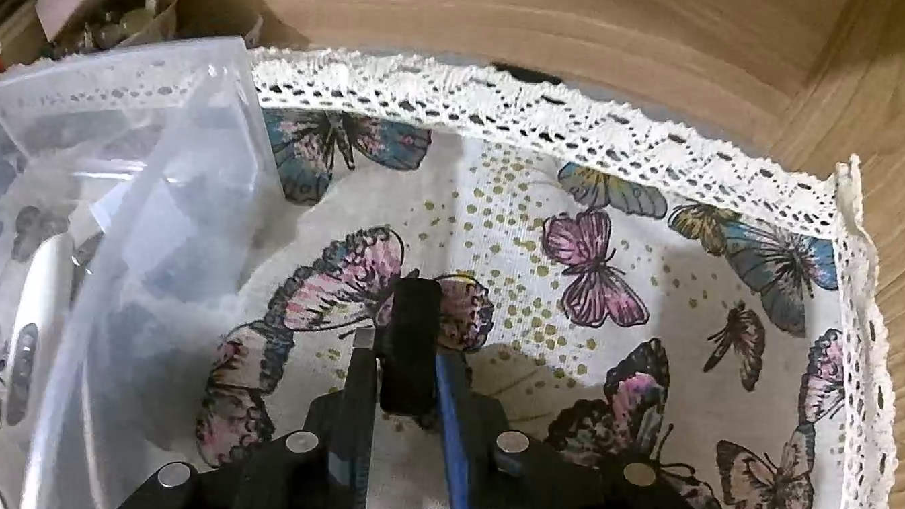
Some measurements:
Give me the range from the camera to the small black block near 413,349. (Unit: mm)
126 mm
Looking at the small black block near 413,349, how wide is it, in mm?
18 mm
